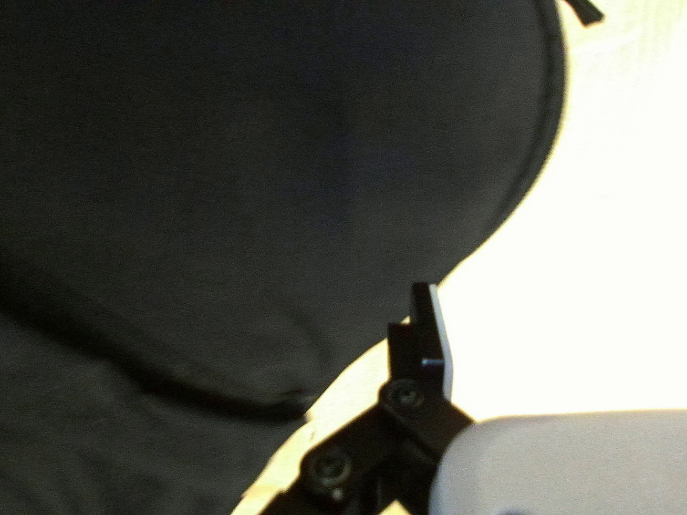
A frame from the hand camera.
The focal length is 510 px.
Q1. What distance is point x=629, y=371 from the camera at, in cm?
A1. 33.3 centimetres

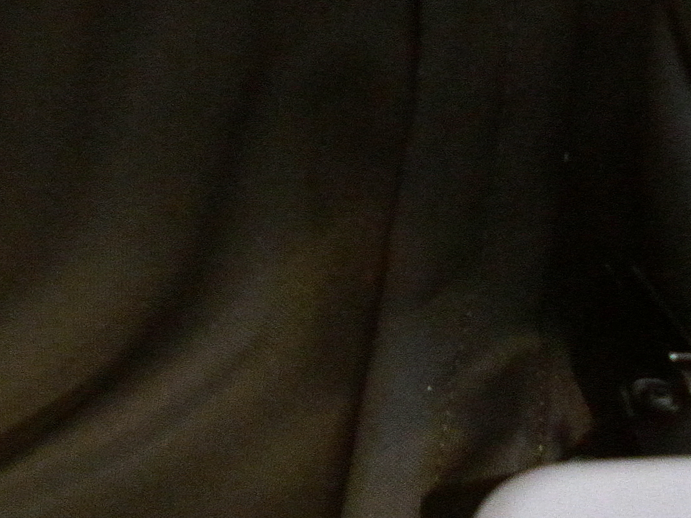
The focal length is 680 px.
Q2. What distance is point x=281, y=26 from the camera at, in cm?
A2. 18.0 centimetres

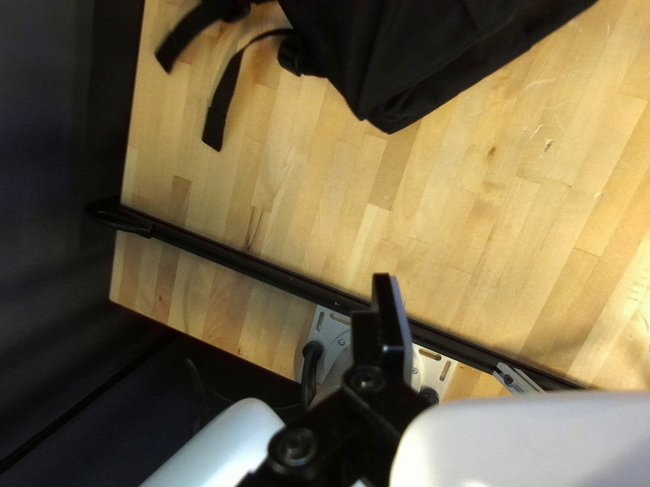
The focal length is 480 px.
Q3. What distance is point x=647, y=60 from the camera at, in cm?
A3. 43.9 centimetres

